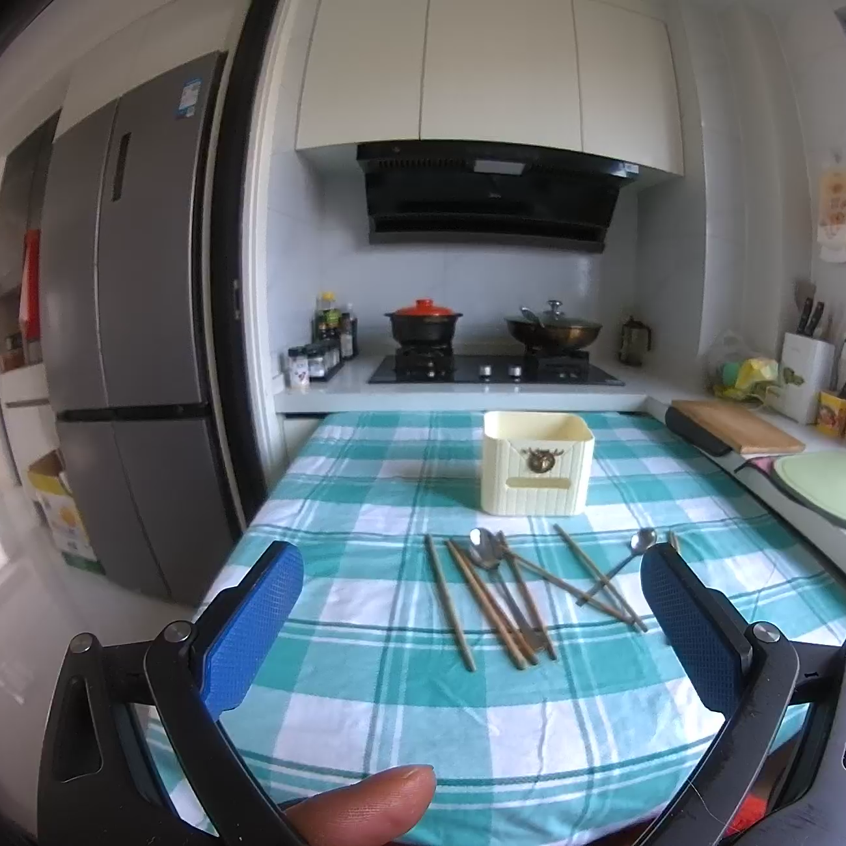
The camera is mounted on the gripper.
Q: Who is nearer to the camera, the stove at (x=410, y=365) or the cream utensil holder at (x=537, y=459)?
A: the cream utensil holder
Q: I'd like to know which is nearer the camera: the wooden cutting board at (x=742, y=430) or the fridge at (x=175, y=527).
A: the wooden cutting board
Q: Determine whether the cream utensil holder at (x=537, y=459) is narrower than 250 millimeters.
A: yes
